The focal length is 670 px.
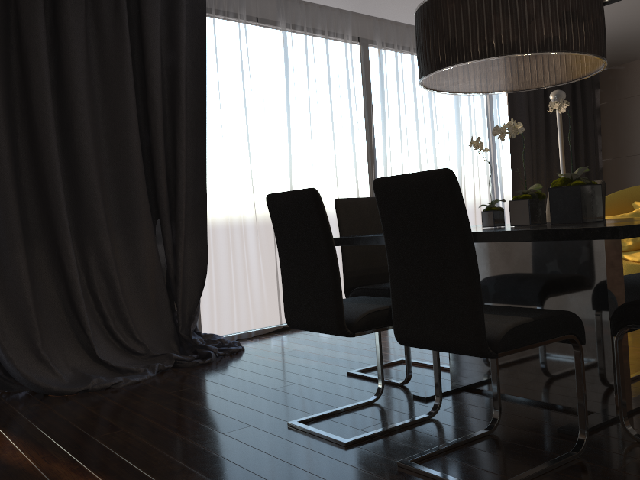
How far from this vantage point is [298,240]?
263 cm

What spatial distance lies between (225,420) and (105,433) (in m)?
0.50

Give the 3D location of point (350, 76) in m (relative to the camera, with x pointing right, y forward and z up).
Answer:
(0.27, 5.90, 1.45)

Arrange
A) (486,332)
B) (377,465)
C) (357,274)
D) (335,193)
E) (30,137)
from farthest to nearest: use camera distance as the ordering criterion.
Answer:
1. (335,193)
2. (30,137)
3. (357,274)
4. (377,465)
5. (486,332)

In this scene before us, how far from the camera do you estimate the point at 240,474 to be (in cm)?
233

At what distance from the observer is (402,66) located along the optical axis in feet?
20.8

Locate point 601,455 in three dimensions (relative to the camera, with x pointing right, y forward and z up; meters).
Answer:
(0.93, 2.17, -0.71)

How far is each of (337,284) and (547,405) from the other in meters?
1.07

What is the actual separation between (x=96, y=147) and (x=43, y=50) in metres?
0.63

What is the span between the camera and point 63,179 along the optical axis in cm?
420

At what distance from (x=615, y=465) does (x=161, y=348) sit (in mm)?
3132

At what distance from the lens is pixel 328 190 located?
5738 millimetres

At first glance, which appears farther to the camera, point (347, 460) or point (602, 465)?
point (347, 460)

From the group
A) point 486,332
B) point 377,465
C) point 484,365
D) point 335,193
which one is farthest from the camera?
point 335,193

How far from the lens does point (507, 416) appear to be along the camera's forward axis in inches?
106

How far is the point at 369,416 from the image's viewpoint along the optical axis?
113 inches

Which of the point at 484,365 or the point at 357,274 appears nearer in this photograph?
the point at 484,365

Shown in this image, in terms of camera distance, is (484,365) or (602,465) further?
(484,365)

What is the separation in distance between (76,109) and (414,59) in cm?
348

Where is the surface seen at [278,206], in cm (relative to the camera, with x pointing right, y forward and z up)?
(-16, 269, 13)

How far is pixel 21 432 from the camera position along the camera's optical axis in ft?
10.2

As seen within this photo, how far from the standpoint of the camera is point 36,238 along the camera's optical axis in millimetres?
4044

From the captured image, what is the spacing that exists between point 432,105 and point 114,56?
331 cm
